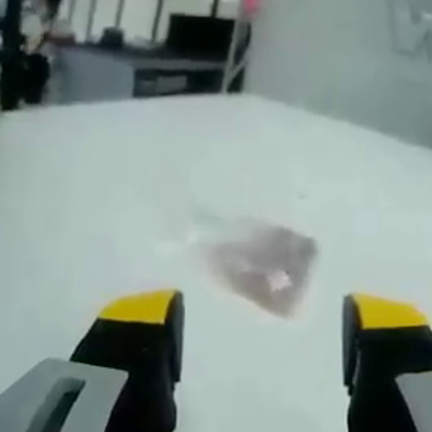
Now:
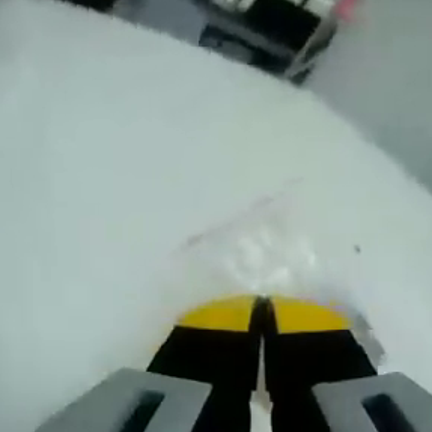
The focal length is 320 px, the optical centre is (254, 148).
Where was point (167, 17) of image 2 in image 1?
[98, 78]
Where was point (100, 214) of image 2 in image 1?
[128, 234]
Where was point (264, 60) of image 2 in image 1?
[198, 82]
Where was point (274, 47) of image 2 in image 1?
[202, 65]
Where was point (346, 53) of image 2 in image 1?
[269, 41]
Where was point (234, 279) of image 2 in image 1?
[221, 239]
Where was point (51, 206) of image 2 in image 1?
[99, 241]
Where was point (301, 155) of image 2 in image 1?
[248, 149]
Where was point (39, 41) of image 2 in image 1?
[26, 150]
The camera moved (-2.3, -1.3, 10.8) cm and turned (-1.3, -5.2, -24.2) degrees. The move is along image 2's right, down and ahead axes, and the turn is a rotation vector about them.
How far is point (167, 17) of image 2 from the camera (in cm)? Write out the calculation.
Same point in image 1: (98, 78)
Lens distortion: too large to triangulate
Depth ~ 207.0 cm
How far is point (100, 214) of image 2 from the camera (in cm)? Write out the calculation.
Same point in image 1: (128, 234)
Lens distortion: too large to triangulate
Depth ~ 15.2 cm
